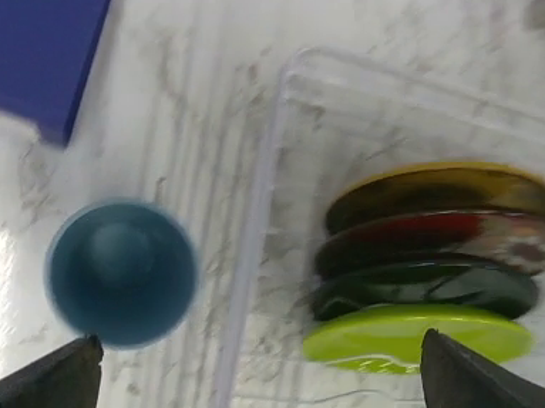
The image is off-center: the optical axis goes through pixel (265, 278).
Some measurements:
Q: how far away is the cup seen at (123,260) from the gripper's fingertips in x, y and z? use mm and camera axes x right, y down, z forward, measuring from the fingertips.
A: -96, -30, 235
